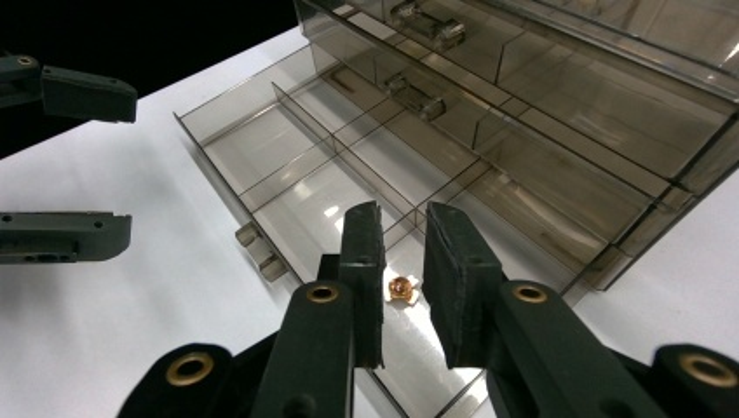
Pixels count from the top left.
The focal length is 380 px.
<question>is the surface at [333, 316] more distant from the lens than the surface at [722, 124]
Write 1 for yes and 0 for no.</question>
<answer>0</answer>
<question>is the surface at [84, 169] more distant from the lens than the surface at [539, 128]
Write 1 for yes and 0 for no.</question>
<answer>1</answer>
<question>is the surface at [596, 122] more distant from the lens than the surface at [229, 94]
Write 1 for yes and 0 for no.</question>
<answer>0</answer>
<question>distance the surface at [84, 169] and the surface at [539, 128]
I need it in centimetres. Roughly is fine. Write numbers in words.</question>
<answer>Twenty-eight centimetres.</answer>
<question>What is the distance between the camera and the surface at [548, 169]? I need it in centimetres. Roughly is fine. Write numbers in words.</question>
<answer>Fifteen centimetres.</answer>
